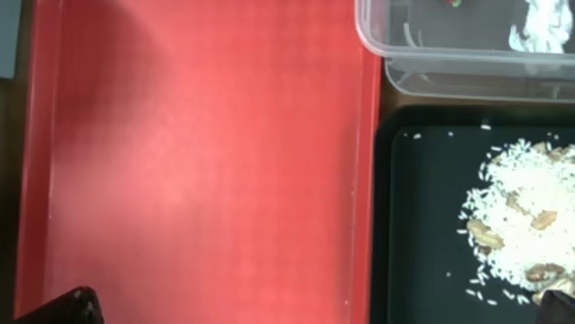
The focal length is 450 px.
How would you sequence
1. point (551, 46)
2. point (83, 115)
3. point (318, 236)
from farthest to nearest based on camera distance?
1. point (83, 115)
2. point (318, 236)
3. point (551, 46)

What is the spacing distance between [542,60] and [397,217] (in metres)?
0.15

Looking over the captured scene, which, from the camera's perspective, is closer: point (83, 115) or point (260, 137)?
point (260, 137)

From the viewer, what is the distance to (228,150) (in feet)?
1.19

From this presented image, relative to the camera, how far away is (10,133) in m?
0.42

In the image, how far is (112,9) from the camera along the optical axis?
393 millimetres

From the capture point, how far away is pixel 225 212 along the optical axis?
364mm

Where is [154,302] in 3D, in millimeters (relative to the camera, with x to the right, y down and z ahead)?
(-108, 114, 381)

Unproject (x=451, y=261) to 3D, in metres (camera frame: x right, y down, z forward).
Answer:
(0.116, 0.070, 0.314)

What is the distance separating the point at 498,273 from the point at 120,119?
319mm

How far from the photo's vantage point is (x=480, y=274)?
0.31m

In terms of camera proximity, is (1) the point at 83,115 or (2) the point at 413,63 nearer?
(2) the point at 413,63

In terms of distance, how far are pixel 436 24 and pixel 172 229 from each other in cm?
25.9

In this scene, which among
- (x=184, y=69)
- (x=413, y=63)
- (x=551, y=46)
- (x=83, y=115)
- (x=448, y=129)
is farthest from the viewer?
(x=83, y=115)

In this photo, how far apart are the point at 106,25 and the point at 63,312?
36.1 cm

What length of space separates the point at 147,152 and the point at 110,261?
0.10 meters

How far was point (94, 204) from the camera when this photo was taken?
398 millimetres

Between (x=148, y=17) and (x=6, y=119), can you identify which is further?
(x=6, y=119)

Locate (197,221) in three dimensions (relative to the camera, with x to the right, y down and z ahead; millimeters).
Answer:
(-71, 47, 370)

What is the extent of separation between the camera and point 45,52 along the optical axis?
40.4cm

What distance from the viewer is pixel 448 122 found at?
311 mm

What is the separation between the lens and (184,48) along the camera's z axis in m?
0.37

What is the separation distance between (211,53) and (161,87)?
0.05 metres
